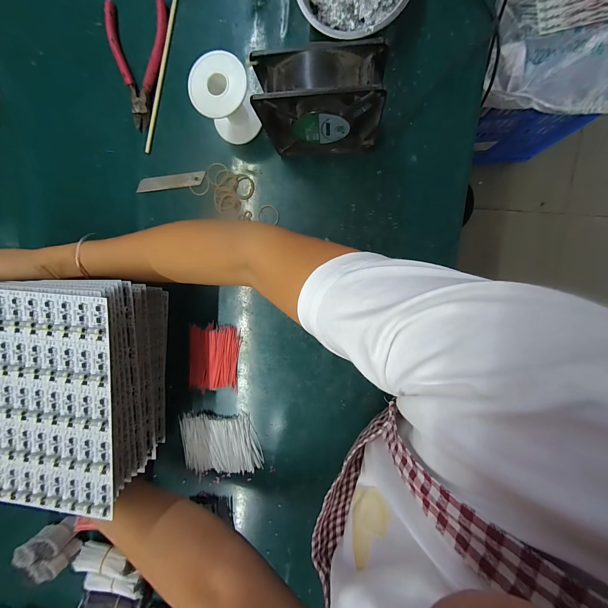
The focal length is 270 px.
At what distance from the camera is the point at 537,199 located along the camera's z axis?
953 millimetres

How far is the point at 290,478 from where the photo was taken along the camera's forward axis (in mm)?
417

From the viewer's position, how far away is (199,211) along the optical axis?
0.383 metres

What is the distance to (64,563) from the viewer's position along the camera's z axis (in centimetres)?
44.3

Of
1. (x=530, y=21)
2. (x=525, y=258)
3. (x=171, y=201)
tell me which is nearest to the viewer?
(x=171, y=201)

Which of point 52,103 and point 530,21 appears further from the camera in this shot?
point 530,21

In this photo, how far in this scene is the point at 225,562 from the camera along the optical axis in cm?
32.0

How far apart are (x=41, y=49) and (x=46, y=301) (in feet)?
1.352

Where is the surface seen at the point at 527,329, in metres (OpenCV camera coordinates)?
(0.098, 0.011, 0.120)

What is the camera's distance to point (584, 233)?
0.879 metres

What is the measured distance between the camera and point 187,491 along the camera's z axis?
17.20 inches

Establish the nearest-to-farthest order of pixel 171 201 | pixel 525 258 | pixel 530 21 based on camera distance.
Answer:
pixel 171 201, pixel 530 21, pixel 525 258

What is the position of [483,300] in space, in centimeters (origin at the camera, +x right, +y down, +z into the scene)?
(9.0, -0.2, 13.7)

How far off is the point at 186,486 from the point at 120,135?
0.531 metres

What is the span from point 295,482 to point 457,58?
0.593m

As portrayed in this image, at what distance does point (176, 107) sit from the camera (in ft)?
1.195

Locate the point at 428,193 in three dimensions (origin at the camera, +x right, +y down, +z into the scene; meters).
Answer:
(0.154, -0.136, 0.337)

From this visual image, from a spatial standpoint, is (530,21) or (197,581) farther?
(530,21)

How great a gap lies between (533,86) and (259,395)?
78.6 cm

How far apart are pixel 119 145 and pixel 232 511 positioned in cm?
56.7

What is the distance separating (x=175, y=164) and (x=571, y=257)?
47.01 inches

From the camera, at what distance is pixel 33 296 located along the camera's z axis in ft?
0.684
